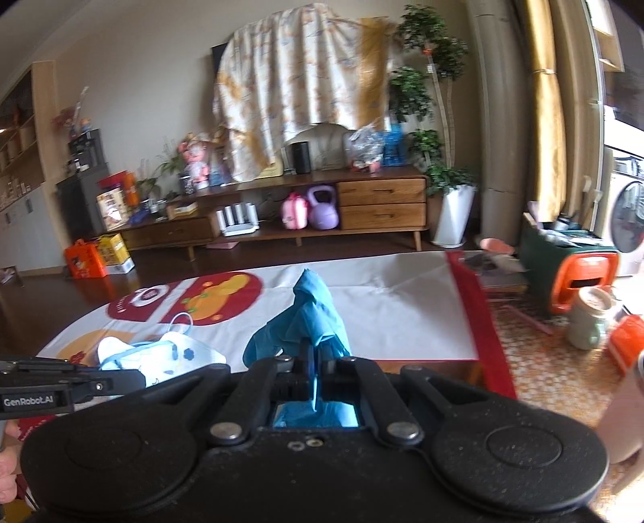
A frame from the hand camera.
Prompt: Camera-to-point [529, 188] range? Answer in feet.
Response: around 4 feet

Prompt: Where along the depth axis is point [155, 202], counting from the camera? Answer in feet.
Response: around 7 feet

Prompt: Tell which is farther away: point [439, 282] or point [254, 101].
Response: point [254, 101]

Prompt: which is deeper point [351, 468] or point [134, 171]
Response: point [134, 171]

